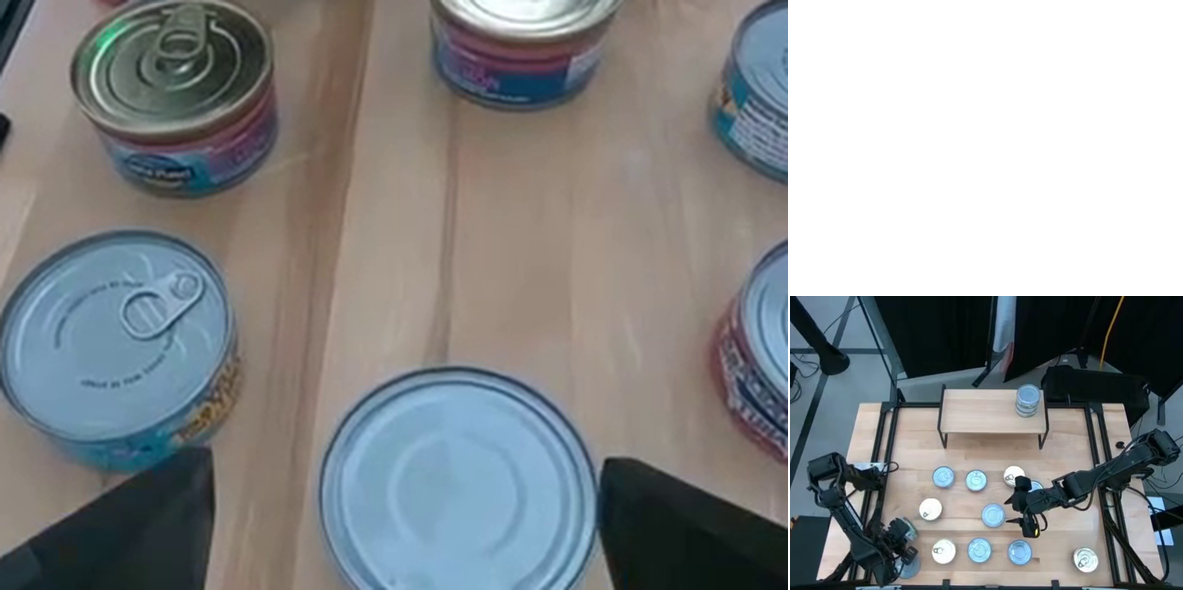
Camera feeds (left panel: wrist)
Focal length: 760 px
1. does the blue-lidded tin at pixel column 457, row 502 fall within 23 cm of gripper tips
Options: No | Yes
Yes
